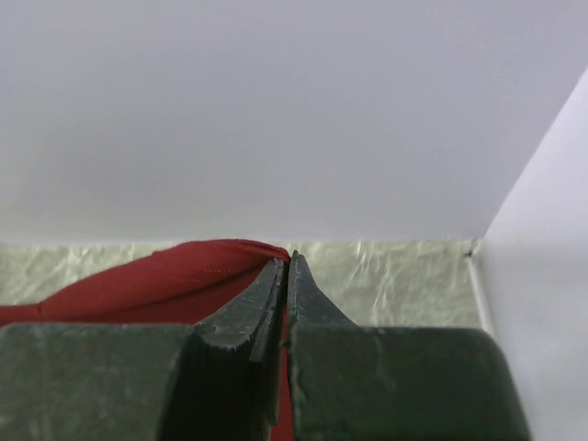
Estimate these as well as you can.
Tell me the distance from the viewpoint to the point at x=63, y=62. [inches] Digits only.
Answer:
14.1
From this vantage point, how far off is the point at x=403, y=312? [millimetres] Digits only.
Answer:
533
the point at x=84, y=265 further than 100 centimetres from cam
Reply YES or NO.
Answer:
NO
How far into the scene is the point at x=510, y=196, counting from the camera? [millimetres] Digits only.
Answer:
482
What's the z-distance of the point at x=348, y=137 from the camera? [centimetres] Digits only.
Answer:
42.2
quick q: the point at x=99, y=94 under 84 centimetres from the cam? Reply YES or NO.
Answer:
YES
